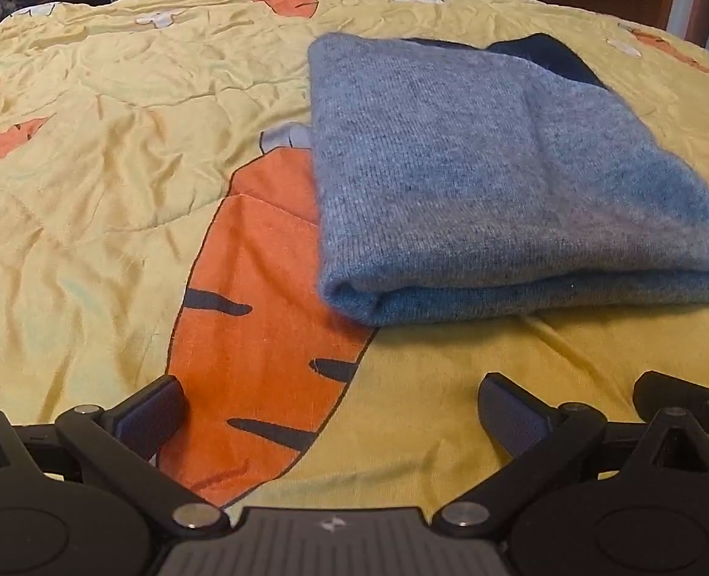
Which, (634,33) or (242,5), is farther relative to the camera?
(634,33)

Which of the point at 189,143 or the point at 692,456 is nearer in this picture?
the point at 692,456

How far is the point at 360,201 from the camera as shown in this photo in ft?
0.508

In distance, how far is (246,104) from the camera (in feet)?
0.918

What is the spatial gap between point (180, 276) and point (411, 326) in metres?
0.093

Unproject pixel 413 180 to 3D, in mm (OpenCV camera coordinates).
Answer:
(21, -39, 161)

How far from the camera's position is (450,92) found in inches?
8.02

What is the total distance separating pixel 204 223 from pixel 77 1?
29.14 inches

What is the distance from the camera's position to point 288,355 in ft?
0.498

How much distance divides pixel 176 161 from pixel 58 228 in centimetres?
7.5

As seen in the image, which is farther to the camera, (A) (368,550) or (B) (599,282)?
(B) (599,282)

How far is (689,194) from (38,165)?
14.29 inches

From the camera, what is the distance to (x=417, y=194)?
15.7 cm

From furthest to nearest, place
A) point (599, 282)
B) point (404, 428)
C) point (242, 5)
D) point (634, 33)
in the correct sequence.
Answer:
point (634, 33) → point (242, 5) → point (599, 282) → point (404, 428)

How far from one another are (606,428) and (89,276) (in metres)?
0.193

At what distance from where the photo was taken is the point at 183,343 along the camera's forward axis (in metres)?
0.153

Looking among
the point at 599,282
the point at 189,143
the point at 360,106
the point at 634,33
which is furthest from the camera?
the point at 634,33

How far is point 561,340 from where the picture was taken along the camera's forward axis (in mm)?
157

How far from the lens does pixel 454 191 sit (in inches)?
6.24

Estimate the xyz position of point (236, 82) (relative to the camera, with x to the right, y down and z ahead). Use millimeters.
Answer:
(-86, -151, 305)

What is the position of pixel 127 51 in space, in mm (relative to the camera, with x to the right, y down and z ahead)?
(-217, -228, 358)

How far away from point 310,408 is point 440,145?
0.364ft

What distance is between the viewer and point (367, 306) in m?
0.153
